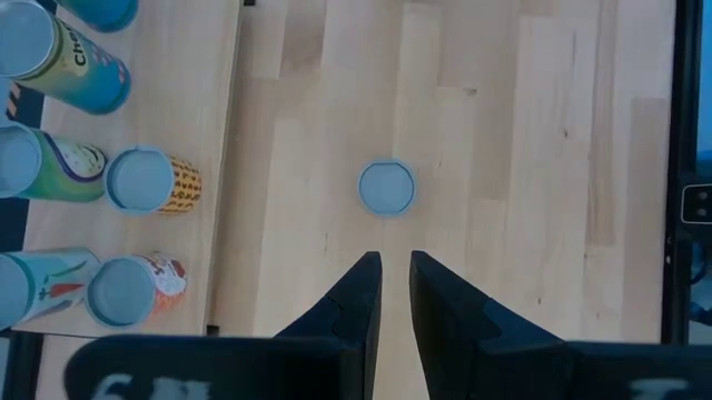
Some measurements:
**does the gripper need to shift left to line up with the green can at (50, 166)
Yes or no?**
yes

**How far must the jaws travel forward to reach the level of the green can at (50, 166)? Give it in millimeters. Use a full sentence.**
Along the gripper's pointing direction, the green can at (50, 166) lies ahead of the fingertips by 202mm.

